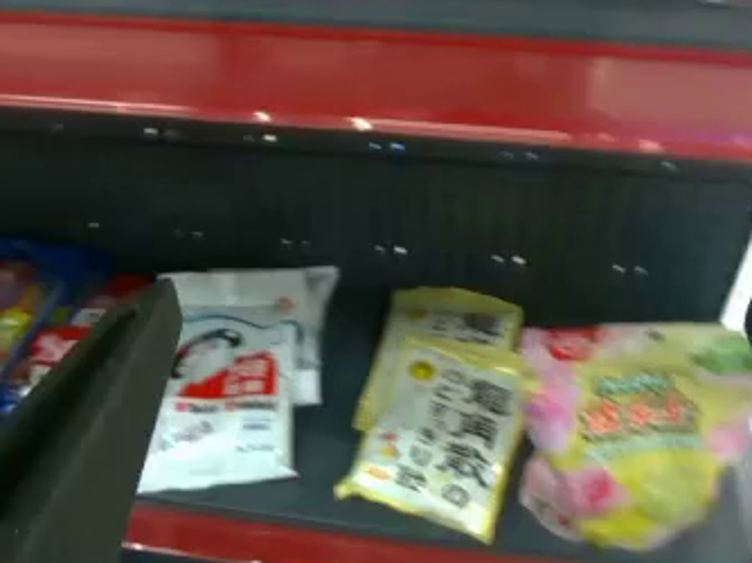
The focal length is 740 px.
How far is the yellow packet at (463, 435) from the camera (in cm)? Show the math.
Real size ~ 12.1 cm
Edges: (381, 410), (514, 451)
Size in the image = sqrt((514 - 381)**2 + (451 - 410)**2) = 139 px
Depth = focal length * real size / size in the image = 740 * 12.1 / 139 = 64.4 cm
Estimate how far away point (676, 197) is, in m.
0.682
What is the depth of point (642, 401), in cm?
51.5
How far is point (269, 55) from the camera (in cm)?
30.2
